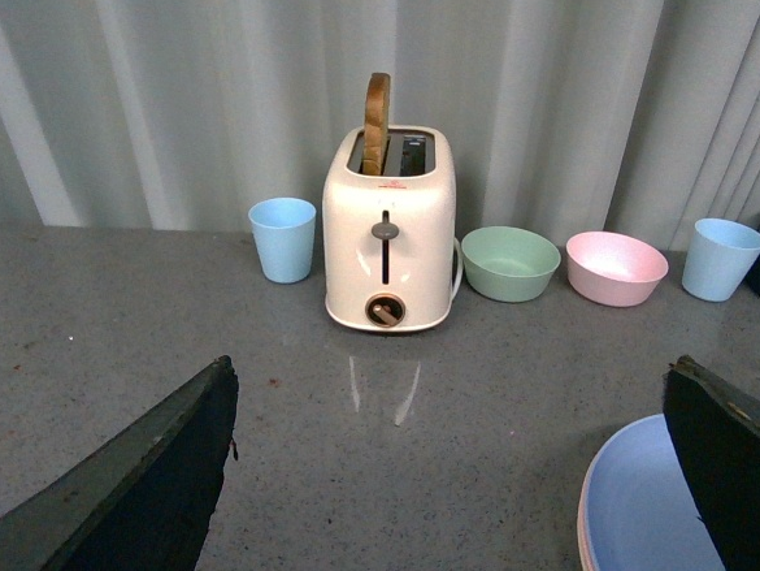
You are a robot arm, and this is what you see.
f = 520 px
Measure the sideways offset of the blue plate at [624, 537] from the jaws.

14.4 centimeters to the right, more or less.

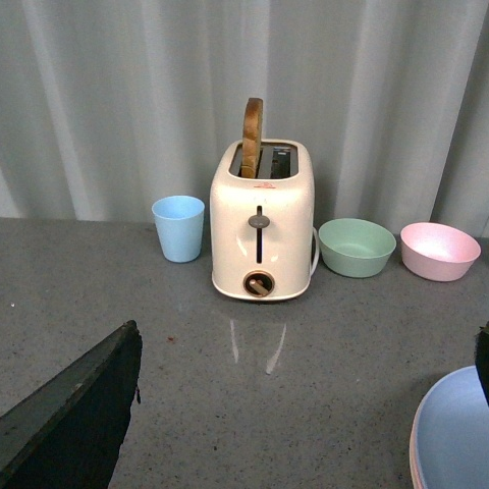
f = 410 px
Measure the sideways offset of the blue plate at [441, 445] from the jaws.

14.5 centimeters to the right, more or less.

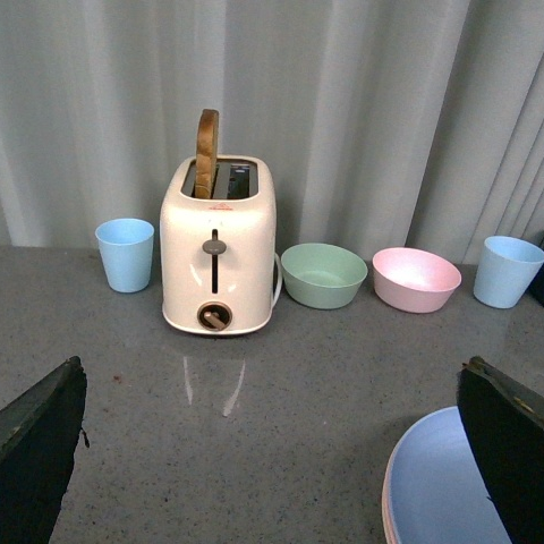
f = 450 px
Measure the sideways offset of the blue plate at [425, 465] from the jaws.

15.9 centimeters to the right, more or less.

